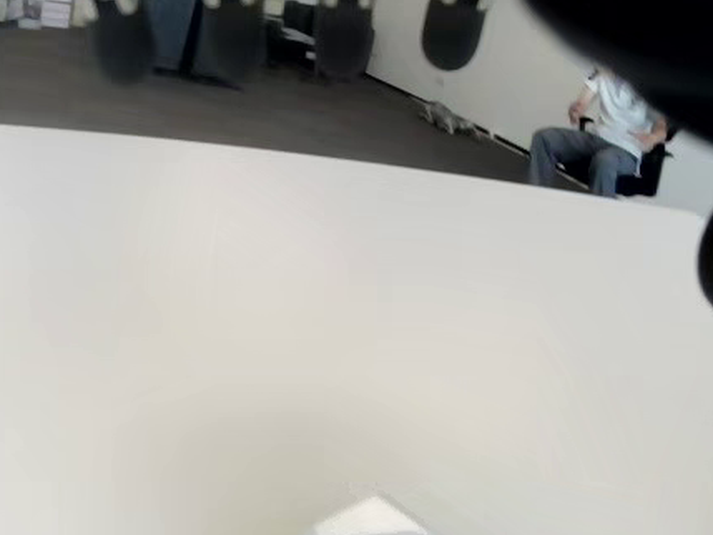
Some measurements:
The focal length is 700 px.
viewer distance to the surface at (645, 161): 3150 mm
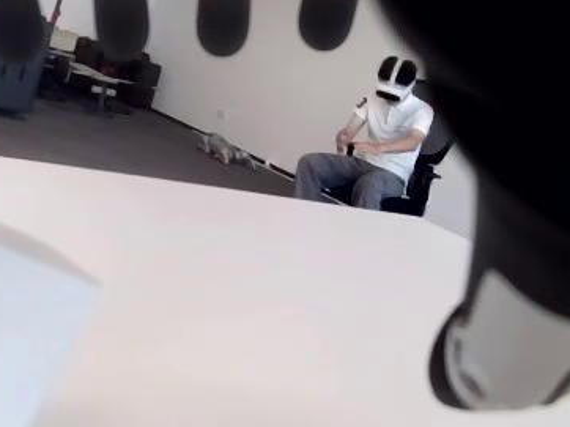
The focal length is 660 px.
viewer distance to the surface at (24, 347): 125 mm
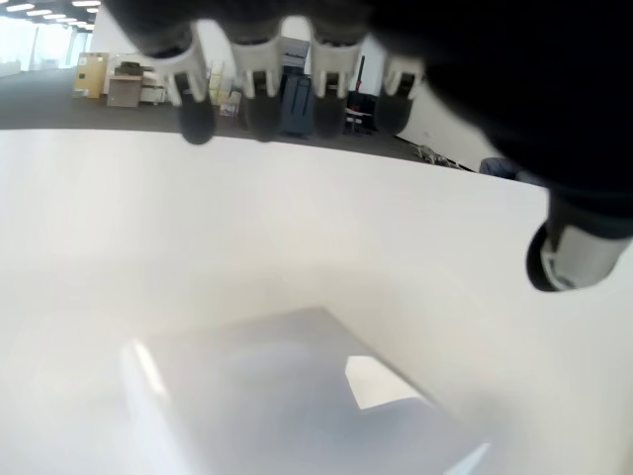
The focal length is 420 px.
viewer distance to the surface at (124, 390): 105 mm
